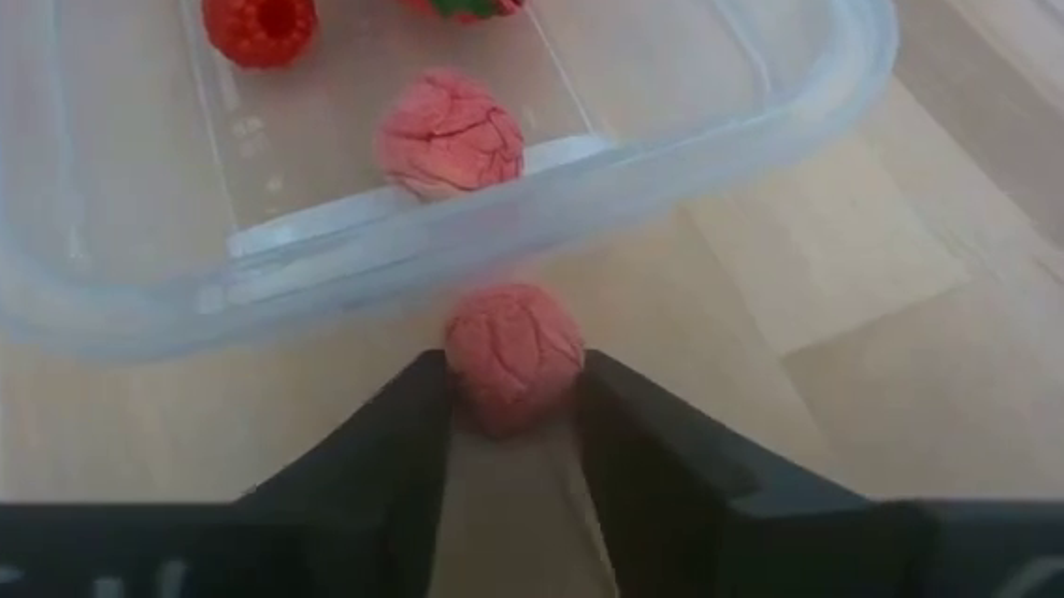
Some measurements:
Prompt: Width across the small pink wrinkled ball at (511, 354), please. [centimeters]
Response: 2.1 centimeters

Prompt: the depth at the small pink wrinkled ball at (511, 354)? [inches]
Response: 3.8 inches

